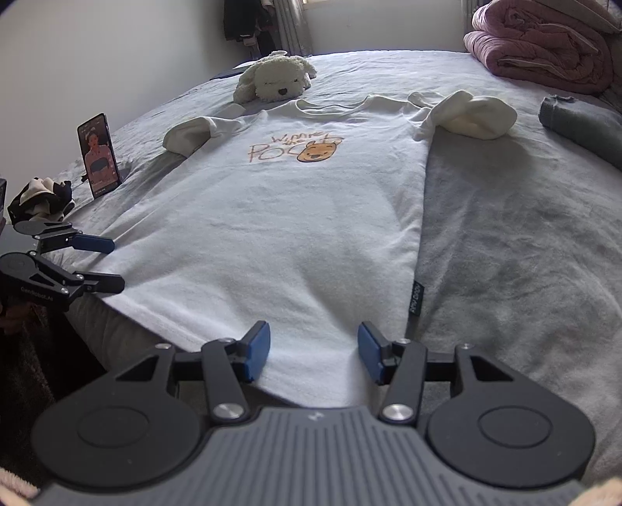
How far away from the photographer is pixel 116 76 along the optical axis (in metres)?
1.336

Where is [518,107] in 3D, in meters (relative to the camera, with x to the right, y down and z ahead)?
(0.394, -0.291, 0.396)

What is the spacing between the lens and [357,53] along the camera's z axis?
3.975 feet

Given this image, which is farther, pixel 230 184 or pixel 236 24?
pixel 236 24

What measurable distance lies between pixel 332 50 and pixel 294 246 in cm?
275.1

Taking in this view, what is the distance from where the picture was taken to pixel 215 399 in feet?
0.201

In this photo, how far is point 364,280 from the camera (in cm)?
18.5

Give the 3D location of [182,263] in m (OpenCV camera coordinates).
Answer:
(-0.115, 0.004, 0.236)

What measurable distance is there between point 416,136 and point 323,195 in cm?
15.9

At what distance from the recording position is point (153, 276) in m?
0.234

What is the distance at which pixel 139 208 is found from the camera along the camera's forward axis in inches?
13.15

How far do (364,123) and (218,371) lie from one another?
40.4cm

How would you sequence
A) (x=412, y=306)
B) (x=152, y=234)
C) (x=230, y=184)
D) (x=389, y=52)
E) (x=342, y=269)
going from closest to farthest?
(x=412, y=306) → (x=342, y=269) → (x=152, y=234) → (x=230, y=184) → (x=389, y=52)

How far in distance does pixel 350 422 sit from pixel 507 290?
0.159m

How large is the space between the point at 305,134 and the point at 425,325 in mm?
336

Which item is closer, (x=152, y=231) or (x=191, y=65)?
(x=152, y=231)

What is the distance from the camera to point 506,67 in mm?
613

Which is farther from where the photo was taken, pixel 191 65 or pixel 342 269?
pixel 191 65

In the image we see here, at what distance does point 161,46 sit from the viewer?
153.7 centimetres

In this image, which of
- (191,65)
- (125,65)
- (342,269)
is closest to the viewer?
(342,269)

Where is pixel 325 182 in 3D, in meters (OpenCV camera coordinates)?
(0.013, -0.077, 0.285)

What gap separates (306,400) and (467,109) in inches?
14.06

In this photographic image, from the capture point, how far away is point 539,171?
0.805 feet
